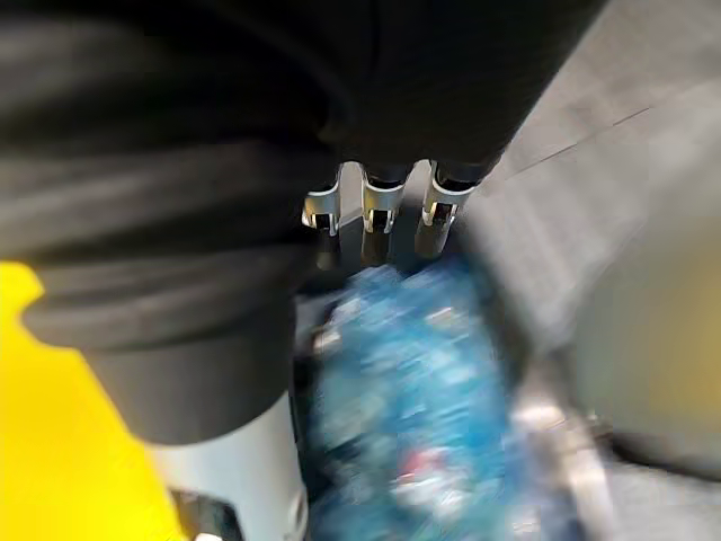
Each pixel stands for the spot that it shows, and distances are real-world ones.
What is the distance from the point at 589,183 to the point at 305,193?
0.652m

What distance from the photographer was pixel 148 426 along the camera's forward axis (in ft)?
0.198

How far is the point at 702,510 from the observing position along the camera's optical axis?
14.66 inches

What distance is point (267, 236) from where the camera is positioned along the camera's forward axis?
0.185ft

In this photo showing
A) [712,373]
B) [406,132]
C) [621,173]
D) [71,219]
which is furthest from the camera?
[621,173]

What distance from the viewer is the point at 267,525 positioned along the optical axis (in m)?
0.070

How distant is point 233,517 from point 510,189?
0.676m

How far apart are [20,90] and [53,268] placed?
0.89 inches

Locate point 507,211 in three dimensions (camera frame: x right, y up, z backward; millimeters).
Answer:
(284, 132, -614)

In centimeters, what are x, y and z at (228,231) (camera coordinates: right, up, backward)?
(-1.9, 0.8, -5.1)

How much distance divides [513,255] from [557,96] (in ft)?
1.035

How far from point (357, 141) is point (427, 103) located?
0.014 metres

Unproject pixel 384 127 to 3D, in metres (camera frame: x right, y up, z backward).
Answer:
(0.006, 0.029, -0.062)

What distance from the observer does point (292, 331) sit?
0.225 ft

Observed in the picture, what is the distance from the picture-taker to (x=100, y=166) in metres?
0.042

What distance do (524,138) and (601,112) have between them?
0.120 metres

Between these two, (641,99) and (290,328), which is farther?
(641,99)

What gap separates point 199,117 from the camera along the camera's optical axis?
4.3cm

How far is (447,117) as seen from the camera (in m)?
0.062

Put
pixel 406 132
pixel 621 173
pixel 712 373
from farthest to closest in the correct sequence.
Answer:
pixel 621 173 → pixel 712 373 → pixel 406 132

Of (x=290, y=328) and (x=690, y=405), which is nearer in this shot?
(x=290, y=328)

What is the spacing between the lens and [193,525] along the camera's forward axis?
0.066 m

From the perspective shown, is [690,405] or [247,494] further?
[690,405]
